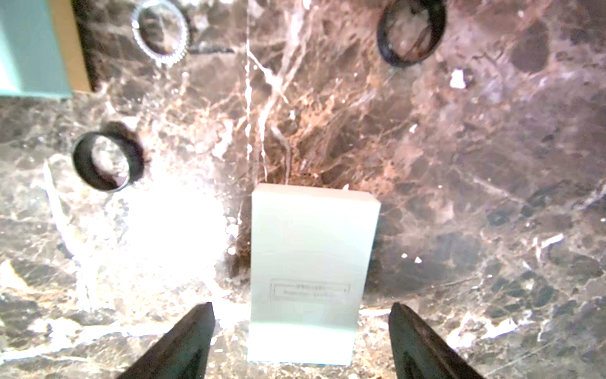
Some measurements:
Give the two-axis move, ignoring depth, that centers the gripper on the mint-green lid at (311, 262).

Right 0.2 in and up 0.9 in.

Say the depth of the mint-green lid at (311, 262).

3.5 in.

